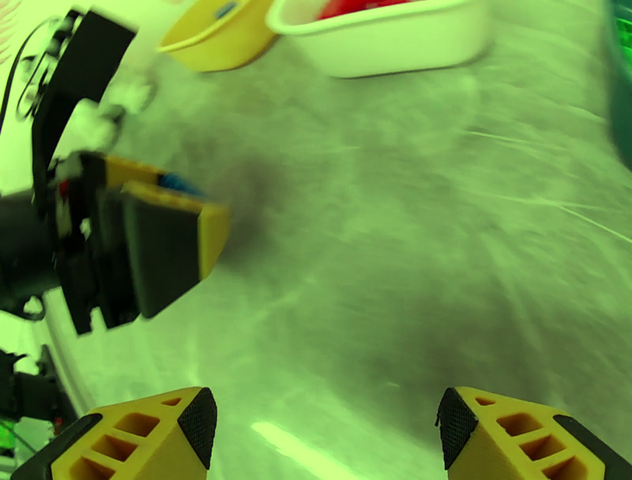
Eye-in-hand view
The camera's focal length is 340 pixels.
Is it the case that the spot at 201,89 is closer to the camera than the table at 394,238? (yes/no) no
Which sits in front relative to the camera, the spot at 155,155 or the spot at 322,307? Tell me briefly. The spot at 322,307.
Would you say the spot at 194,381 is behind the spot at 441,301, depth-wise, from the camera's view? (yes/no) yes
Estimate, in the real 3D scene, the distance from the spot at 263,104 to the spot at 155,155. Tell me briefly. Estimated: 14.9 cm.
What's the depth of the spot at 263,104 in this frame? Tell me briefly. About 26.4 cm.
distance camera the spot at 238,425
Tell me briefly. 17.4 cm or so.
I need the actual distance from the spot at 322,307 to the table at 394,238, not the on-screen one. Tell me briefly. About 5.3 cm.
